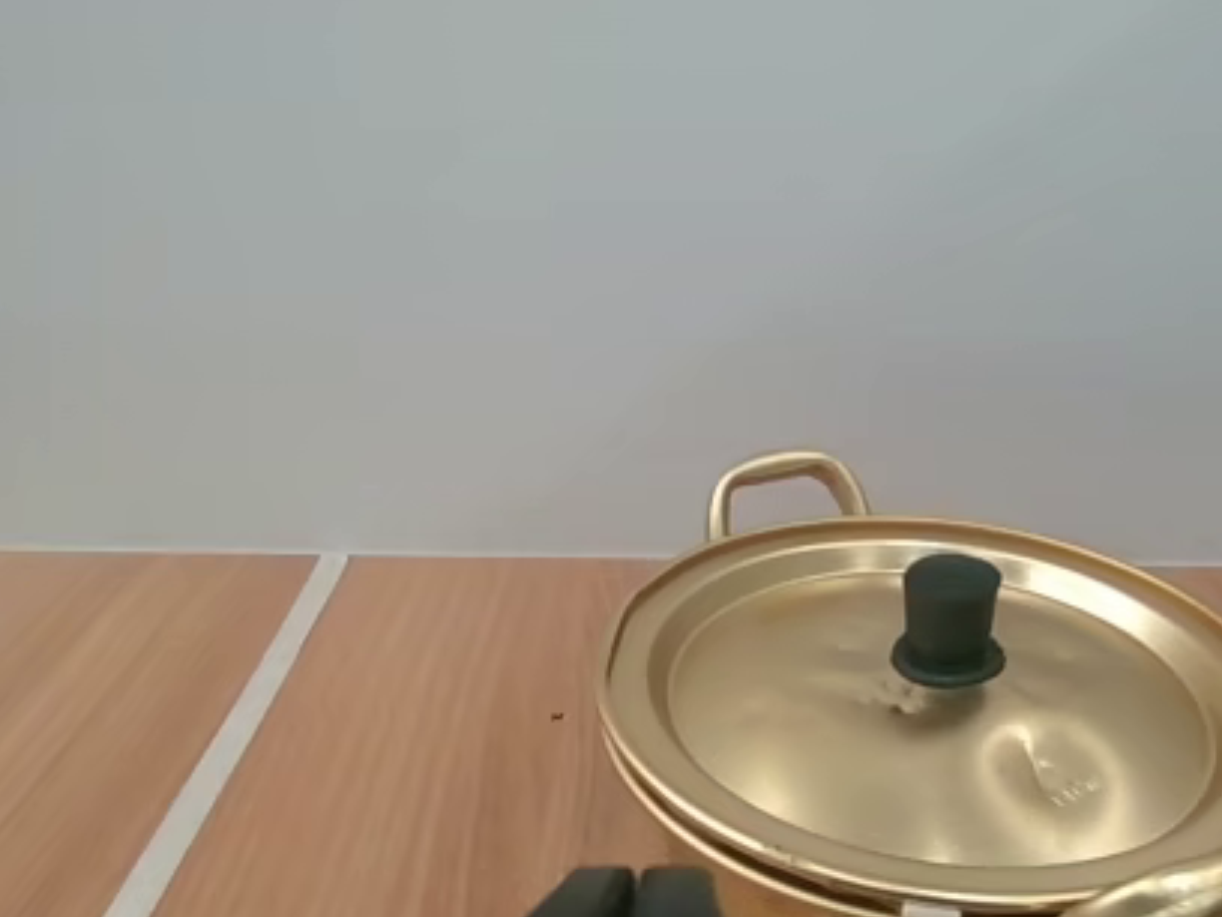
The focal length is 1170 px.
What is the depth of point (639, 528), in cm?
49.4
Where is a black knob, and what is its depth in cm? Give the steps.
Pixel: (950, 618)
Edges: (945, 687), (950, 552)
Span in the image = sqrt((950 - 945)**2 + (687 - 552)**2) = 135 px
Actual span ~ 3.3 cm
Depth = focal length * actual span / span in the image = 1170 * 3.3 / 135 = 28.6 cm
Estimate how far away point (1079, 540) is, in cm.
50.2
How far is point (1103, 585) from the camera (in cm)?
33.5
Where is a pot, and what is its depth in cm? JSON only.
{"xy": [956, 810], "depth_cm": 24.7}
